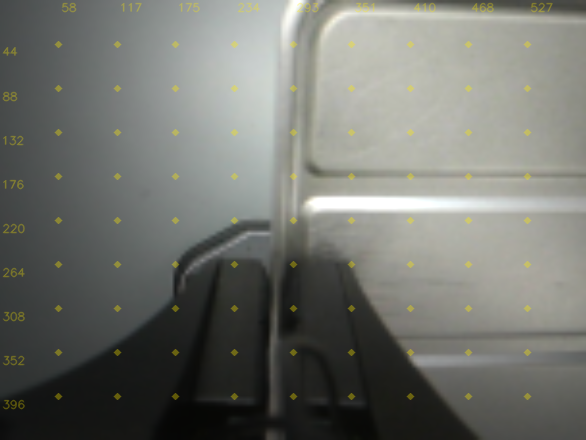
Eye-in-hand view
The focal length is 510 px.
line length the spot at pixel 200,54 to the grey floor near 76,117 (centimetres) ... 25.4
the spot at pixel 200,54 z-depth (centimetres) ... 90.5
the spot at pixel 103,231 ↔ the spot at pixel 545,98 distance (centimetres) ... 91.2
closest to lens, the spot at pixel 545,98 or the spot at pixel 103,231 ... spot at pixel 545,98
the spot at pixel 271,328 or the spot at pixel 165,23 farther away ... spot at pixel 165,23
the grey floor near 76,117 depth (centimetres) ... 90.8
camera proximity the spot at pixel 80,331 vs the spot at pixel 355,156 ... spot at pixel 355,156
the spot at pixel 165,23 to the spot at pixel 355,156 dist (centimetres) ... 87.9
